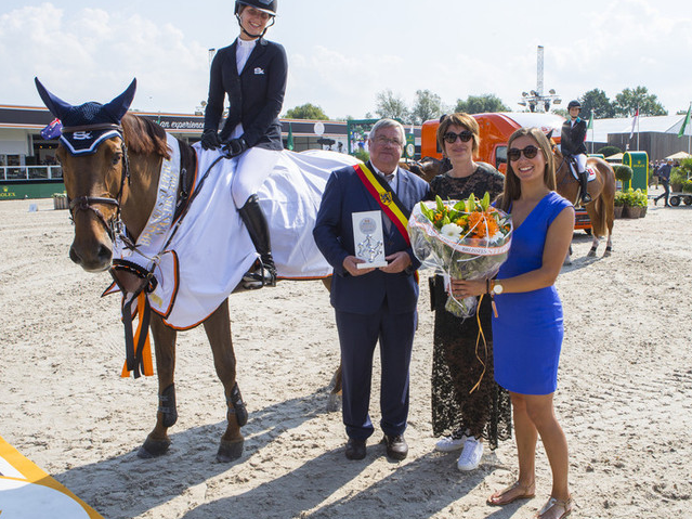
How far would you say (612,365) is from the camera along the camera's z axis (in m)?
5.16

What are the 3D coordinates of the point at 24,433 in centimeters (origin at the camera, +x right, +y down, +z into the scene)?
(-232, 126, 395)

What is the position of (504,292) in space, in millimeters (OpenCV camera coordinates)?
(775, 159, 2798)

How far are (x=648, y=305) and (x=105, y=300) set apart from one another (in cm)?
712

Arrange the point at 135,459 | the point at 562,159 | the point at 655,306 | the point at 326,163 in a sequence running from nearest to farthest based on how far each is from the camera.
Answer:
1. the point at 135,459
2. the point at 326,163
3. the point at 655,306
4. the point at 562,159

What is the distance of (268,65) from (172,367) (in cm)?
224

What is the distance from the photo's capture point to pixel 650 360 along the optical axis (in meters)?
5.27

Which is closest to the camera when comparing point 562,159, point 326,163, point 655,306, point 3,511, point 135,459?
point 3,511

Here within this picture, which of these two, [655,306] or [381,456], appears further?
[655,306]

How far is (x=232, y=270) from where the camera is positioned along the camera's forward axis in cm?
353

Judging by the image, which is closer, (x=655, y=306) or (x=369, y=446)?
(x=369, y=446)

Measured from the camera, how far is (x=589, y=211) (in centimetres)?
1075

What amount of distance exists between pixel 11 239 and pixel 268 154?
11.2 metres

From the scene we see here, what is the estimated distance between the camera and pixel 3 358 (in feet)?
17.9

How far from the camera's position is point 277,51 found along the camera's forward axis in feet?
13.3

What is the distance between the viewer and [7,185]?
27.1 m

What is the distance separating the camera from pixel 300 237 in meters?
4.09

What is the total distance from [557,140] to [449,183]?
9.12 m

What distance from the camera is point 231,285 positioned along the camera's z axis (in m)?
3.48

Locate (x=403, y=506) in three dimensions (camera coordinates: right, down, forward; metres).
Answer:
(0.32, 1.37, 3.14)

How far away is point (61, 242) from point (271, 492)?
11046mm

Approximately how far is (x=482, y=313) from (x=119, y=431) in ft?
8.89

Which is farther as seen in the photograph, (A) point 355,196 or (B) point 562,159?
(B) point 562,159
